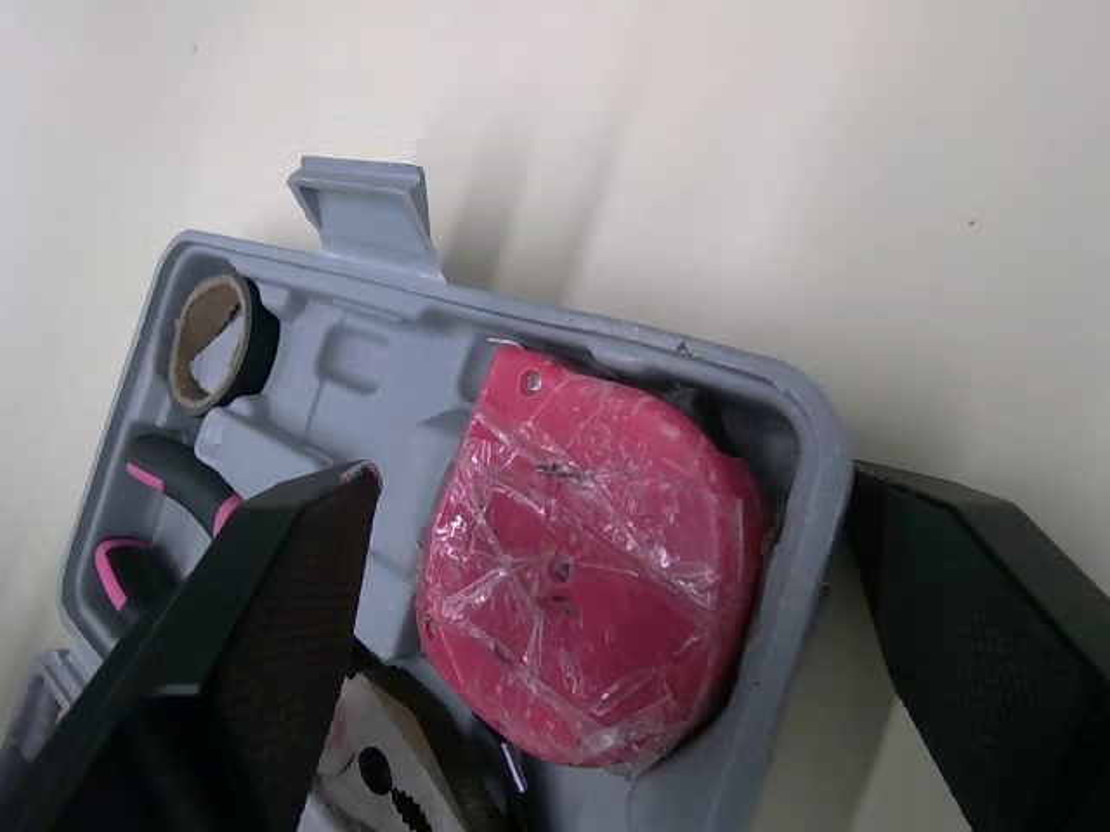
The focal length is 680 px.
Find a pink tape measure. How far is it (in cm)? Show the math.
Pixel: (590, 571)
Edges: (525, 751), (653, 396)
Span in the image = sqrt((653 - 525)^2 + (751 - 396)^2) = 377 px
Actual span: about 5.5 cm
Distance from the camera = focal length * actual span / span in the image = 680 * 5.5 / 377 = 9.9 cm
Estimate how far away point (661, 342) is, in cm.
9.8
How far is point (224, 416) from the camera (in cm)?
17.0
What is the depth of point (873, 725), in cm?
9.0
